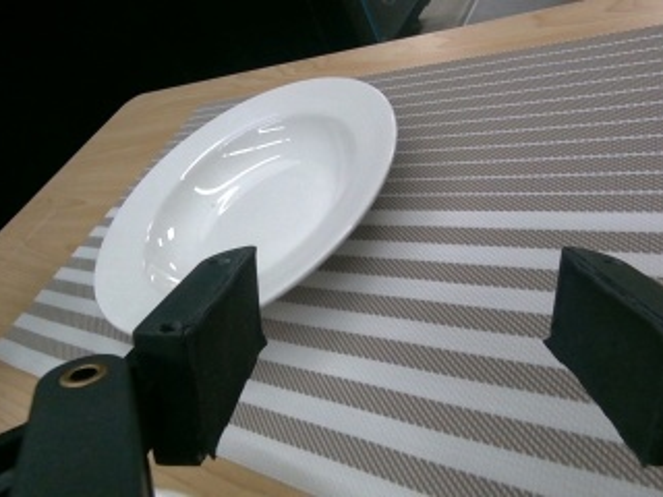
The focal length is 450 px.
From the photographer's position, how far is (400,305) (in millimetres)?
217

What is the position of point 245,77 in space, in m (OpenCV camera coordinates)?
(-0.092, -0.186, 0.498)

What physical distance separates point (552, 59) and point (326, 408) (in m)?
0.26

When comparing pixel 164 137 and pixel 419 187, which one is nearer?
pixel 419 187

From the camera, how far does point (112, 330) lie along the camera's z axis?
0.32 meters

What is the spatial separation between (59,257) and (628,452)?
17.49 inches

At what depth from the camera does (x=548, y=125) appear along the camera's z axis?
24.7 centimetres

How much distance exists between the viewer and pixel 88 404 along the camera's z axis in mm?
61

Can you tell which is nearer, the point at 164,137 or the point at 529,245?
the point at 529,245

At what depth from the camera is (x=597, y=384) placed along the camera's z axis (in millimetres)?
80

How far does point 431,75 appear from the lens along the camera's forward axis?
1.093 ft

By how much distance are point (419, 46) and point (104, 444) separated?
0.38 m

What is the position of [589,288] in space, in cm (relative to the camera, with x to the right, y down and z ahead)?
(4.9, 0.8, 8.1)

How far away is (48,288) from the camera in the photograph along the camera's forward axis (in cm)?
39.2

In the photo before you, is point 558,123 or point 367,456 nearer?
point 367,456

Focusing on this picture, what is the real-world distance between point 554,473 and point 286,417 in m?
0.11

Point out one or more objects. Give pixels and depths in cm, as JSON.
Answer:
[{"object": "plate", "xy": [253, 191], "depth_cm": 33.3}, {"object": "mat", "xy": [574, 177], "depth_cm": 21.6}]

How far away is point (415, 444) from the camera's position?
174 mm
